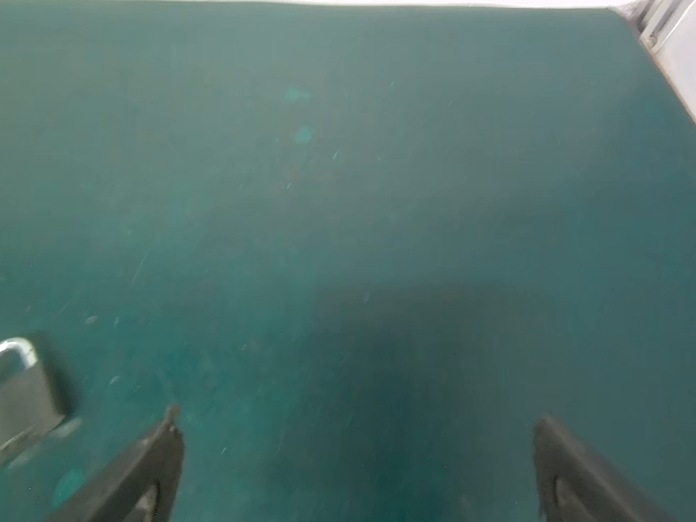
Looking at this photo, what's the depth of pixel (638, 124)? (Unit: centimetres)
~26.2 centimetres.
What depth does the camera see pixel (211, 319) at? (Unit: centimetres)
~19.9 centimetres.
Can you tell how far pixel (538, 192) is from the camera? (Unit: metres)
~0.234 metres.
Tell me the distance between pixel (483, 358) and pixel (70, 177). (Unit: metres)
~0.281 metres.
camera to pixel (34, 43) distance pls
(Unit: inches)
~12.3 inches.
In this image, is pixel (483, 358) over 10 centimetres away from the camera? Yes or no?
Yes.
